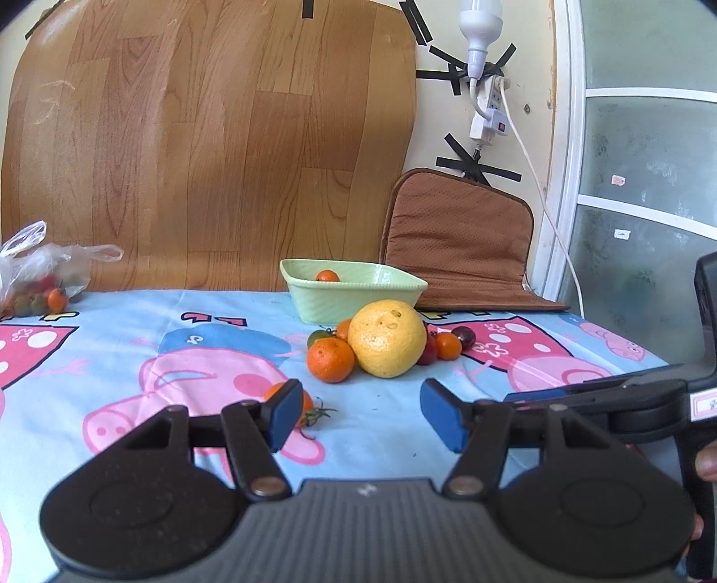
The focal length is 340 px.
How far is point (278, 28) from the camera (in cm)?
38.6
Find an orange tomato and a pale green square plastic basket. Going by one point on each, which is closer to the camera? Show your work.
Orange tomato: at (449, 343), depth ≈ 32.2 cm
Pale green square plastic basket: at (322, 302), depth ≈ 36.5 cm
Comparison: 32.2 < 36.5
Closer: orange tomato
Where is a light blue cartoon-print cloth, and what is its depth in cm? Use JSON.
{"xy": [83, 377], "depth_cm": 19.7}
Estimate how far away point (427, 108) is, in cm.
54.0
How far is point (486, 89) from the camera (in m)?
0.52
